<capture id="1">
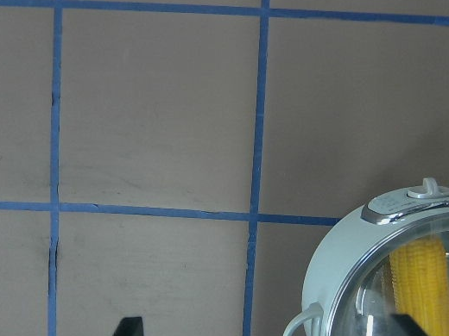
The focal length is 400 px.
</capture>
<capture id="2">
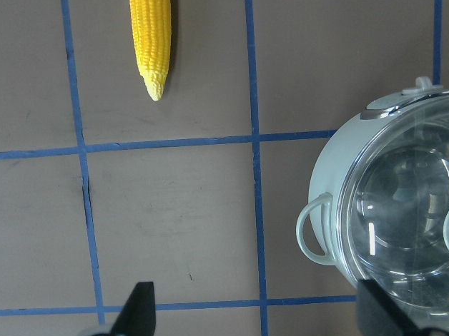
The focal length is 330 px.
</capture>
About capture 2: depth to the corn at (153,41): 15.6 inches.
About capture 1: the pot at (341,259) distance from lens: 14.5 inches.
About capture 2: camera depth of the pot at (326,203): 13.1 inches.
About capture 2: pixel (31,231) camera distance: 18.5 inches.
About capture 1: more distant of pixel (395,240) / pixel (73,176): Pixel (73,176).
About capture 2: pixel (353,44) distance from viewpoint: 16.8 inches.
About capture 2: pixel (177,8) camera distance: 16.9 inches.
